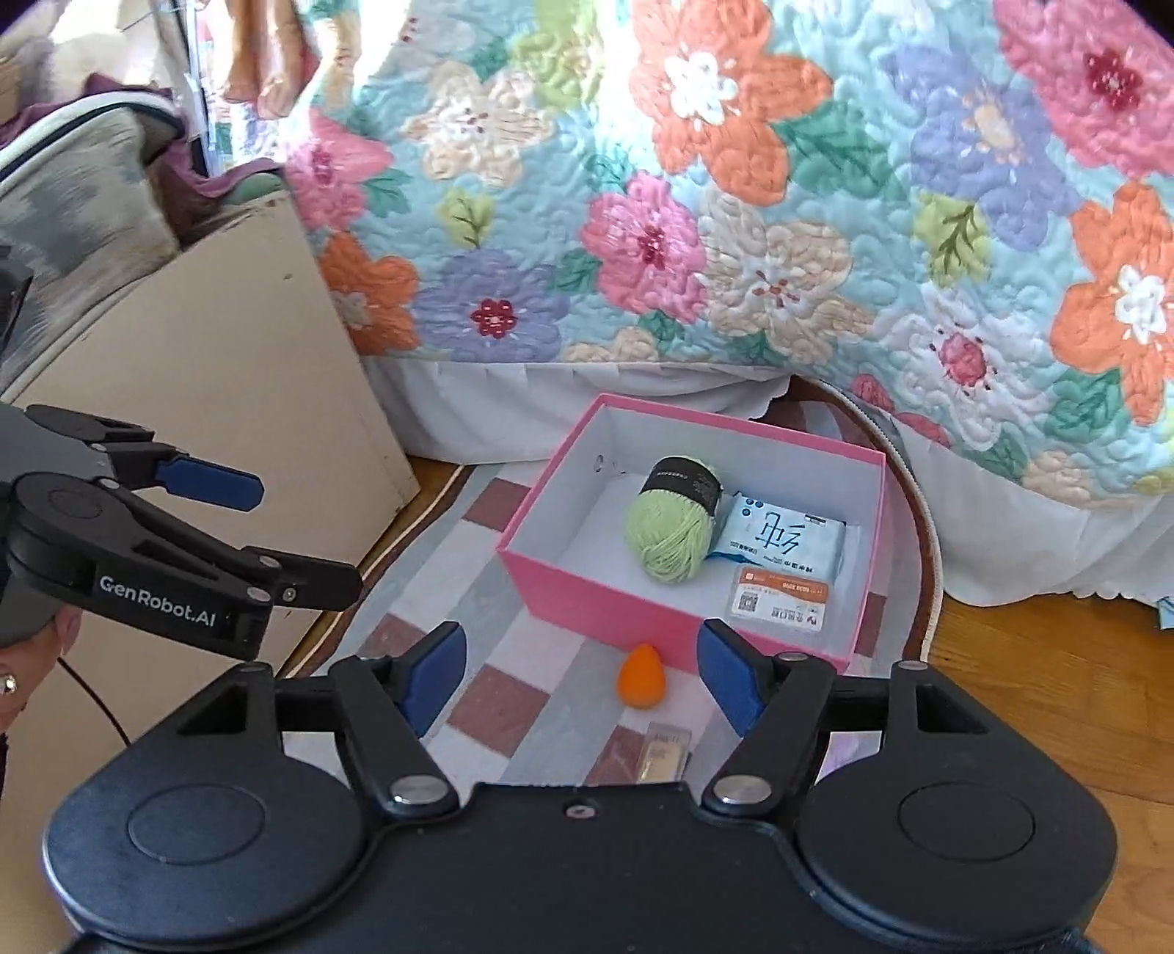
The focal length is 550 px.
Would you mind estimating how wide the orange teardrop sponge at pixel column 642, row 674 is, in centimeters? 3.7 cm.
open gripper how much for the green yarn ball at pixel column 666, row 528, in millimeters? 79 mm.
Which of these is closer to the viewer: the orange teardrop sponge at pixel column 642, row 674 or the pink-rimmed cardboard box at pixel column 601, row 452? The orange teardrop sponge.
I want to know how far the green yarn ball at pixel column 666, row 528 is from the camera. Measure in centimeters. 46.3 cm.
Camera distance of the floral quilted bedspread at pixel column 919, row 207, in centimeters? 25.9 cm.
